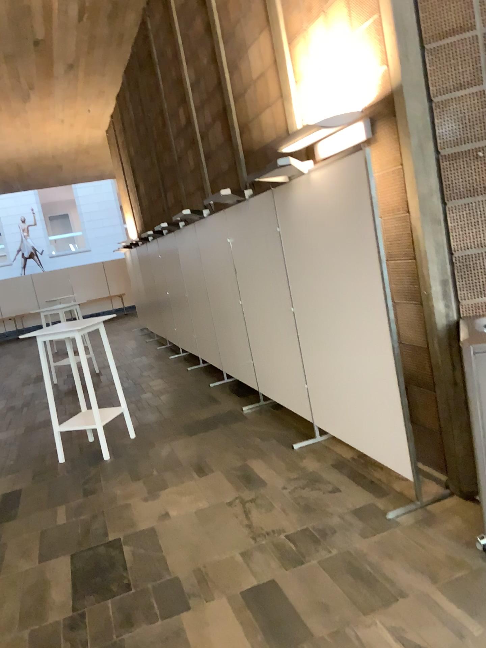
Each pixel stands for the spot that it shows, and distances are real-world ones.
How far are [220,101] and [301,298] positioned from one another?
232 cm

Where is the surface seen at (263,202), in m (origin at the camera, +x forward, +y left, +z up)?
(4.02, -0.16, 0.86)

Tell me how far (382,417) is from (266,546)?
0.97 m

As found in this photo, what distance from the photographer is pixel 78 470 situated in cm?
441

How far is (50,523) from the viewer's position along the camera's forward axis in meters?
3.56

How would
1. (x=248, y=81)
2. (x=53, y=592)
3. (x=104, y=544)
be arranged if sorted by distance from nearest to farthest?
(x=53, y=592) < (x=104, y=544) < (x=248, y=81)

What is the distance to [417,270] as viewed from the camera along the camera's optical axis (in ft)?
9.54

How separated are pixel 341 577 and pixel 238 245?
9.77ft

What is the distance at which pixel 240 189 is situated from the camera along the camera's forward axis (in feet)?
13.8

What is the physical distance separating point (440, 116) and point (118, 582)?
286 cm

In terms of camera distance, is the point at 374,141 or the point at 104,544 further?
the point at 104,544

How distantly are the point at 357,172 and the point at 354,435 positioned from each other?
167cm

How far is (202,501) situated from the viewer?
11.4 feet

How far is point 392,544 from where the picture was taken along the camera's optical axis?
2633 millimetres

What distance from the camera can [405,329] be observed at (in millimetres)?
3109

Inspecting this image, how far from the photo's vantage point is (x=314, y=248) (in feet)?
11.1

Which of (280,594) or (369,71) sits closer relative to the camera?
(280,594)

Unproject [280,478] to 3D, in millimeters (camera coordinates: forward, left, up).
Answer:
(3582, -263, -1083)

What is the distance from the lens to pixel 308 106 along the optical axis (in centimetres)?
348

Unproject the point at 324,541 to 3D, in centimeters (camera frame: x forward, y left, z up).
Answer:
(275, -42, -116)

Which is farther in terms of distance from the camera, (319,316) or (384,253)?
(319,316)

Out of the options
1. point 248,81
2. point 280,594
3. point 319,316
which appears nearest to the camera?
point 280,594

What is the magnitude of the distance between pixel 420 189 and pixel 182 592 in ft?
7.56
